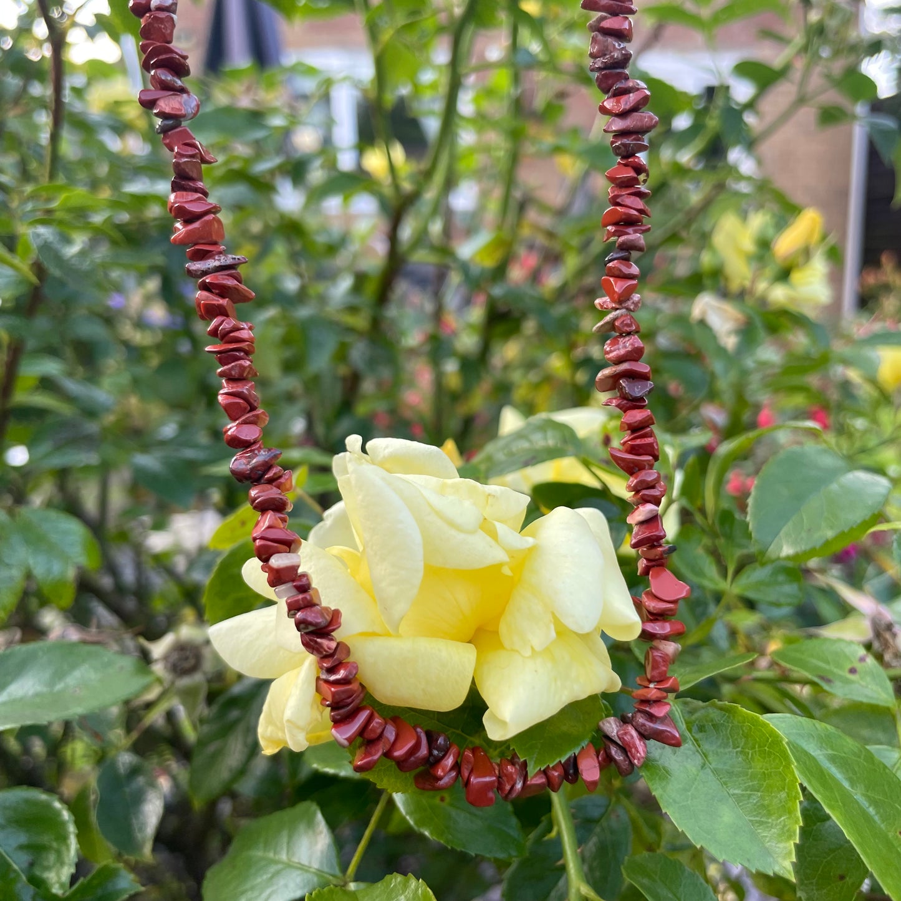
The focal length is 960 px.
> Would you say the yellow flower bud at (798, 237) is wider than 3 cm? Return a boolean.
false
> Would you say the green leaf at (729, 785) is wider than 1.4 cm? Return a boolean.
true
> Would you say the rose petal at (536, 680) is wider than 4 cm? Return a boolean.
false
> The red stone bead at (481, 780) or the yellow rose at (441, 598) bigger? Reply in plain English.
Going by longest dimension, the larger of the red stone bead at (481, 780) and the yellow rose at (441, 598) is the yellow rose.
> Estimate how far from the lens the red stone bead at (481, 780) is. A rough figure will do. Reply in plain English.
Looking through the camera, the red stone bead at (481, 780) is about 20 cm away.
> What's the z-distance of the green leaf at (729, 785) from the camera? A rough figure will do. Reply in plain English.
Measured from the camera, the green leaf at (729, 785) is 20 cm away.
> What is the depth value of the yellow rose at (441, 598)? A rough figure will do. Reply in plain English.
Relative to the camera, the yellow rose at (441, 598) sits at a depth of 20 cm.
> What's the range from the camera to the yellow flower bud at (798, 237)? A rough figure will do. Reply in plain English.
From the viewpoint of this photo, the yellow flower bud at (798, 237) is 50 cm away.
